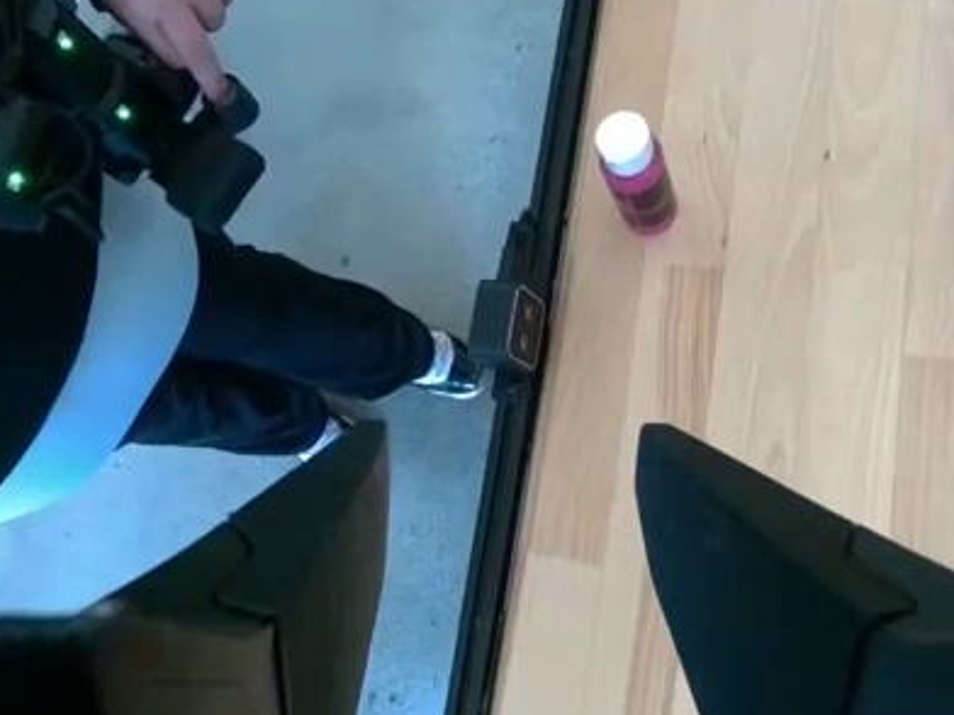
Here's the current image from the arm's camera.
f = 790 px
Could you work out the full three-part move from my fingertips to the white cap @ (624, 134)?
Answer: right by 3.1 in, up by 0.2 in and forward by 12.2 in
